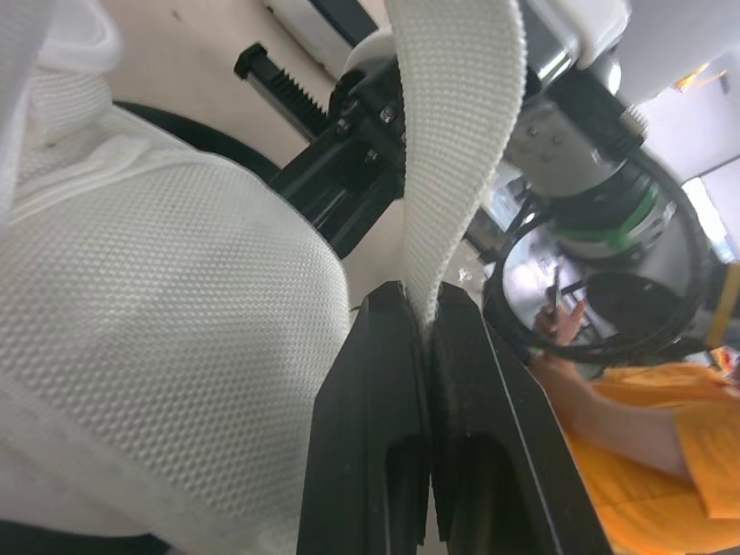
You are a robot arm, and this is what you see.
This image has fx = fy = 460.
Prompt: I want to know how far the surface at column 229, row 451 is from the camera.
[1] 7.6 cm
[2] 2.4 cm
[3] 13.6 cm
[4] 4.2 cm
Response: [1]

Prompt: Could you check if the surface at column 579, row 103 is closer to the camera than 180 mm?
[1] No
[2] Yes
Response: [2]

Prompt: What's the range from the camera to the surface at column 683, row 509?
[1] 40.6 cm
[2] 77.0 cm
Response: [2]

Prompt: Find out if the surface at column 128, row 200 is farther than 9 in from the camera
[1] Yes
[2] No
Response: [2]

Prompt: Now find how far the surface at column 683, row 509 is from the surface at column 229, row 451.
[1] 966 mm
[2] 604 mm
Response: [1]

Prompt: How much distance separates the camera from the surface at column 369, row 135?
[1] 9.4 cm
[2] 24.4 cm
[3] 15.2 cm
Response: [3]

